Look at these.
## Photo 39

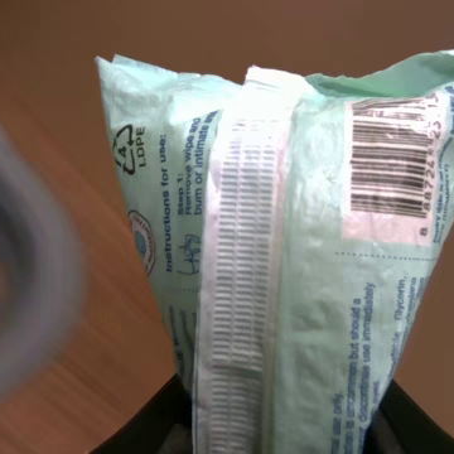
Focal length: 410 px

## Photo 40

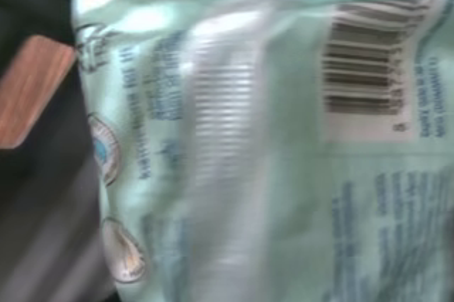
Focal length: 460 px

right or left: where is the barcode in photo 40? right
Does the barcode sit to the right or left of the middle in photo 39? right
